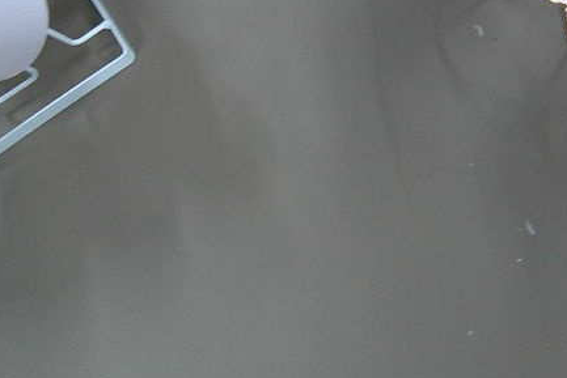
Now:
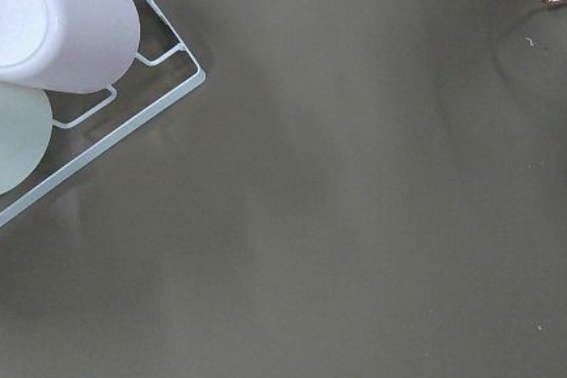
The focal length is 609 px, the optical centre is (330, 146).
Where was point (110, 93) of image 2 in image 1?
[30, 74]
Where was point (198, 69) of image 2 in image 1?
[124, 50]
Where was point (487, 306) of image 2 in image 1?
[417, 309]
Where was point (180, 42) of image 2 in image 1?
[105, 20]
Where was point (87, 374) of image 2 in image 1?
[8, 366]
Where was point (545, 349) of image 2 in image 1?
[473, 355]
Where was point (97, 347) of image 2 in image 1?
[19, 339]
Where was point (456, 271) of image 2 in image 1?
[387, 272]
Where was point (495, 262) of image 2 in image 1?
[428, 264]
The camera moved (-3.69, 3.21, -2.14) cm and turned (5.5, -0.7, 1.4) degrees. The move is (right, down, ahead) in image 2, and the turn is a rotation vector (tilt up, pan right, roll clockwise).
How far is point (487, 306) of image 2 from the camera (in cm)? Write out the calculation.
In image 1: (417, 309)
Lens distortion: small
Corrected for the turn = (417, 309) rotated by (-5.5, 0.7, -1.4) degrees = (432, 372)
Shift in y = 372 - 306 = 66 px
Pixels from centre = 372 - 146 = 226 px
Depth = (focal length * move down - pixels from centre * move ahead) / shift = (609 * 3.21 - 226 * (-2.14)) / 66 = (1954.89 - (-483.64)) / 66 = 2438.53 / 66 = 36.9 cm
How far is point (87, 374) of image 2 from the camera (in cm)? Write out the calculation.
In image 1: (8, 366)
Lens distortion: small
Corrected for the turn = (8, 366) rotated by (-5.5, 0.7, -1.4) degrees = (11, 441)
Shift in x = 11 - 87 = -76 px
Pixels from centre = 11 - 330 = -319 px
Depth = (focal length * move right - pixels from centre * move ahead) / shift = (609 * (-3.69) - (-319) * (-2.14)) / (-76) = (-2247.21 - 682.66) / (-76) = -2929.87 / (-76) = 38.6 cm
